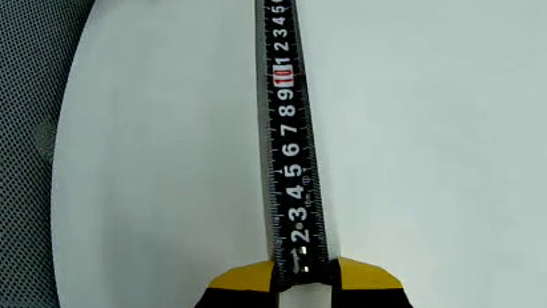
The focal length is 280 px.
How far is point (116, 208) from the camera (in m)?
0.132
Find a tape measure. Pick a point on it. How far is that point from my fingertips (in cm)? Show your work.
Where the fingertips would meet: at (312, 250), depth ~ 12.5 cm
Tape measure: at (289, 155), depth ~ 12.0 cm
Ahead = object depth - fingertip depth = 12.0 - 12.5 = -0.5 cm
Right of the fingertips ~ -1.0 cm
Down from the fingertips ~ -4.7 cm
Total distance = sqrt(ahead**2 + right**2 + down**2) = sqrt((-0.5)**2 + (-1.0)**2 + (-4.7)**2) = 4.8 cm
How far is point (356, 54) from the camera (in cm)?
16.6
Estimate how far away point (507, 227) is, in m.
0.130
